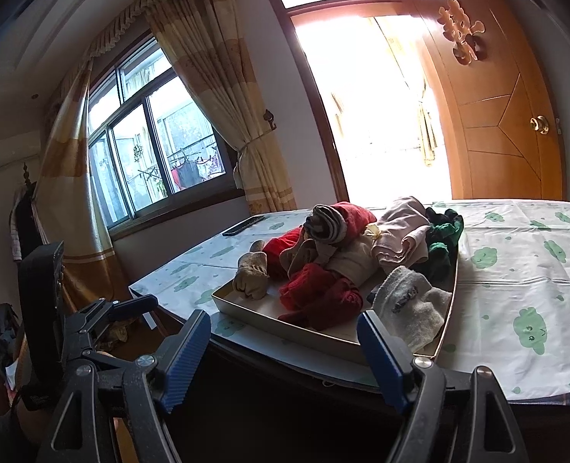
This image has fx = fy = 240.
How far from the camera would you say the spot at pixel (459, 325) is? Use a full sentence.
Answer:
Relative to the camera, the spot at pixel (459, 325) sits at a depth of 184 millimetres.
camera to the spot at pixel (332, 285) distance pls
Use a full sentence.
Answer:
The z-distance from the camera to the spot at pixel (332, 285) is 280 millimetres.
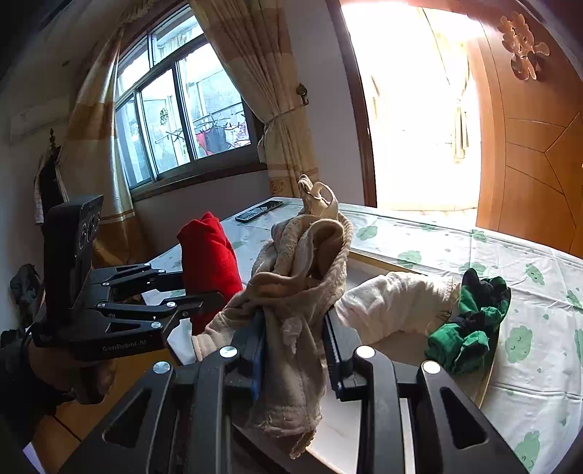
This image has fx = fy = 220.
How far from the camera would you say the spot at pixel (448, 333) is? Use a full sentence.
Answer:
Relative to the camera, the spot at pixel (448, 333) sits at a depth of 175 millimetres.
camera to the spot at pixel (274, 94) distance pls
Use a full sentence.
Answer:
The z-distance from the camera to the spot at pixel (274, 94) is 1003 millimetres.
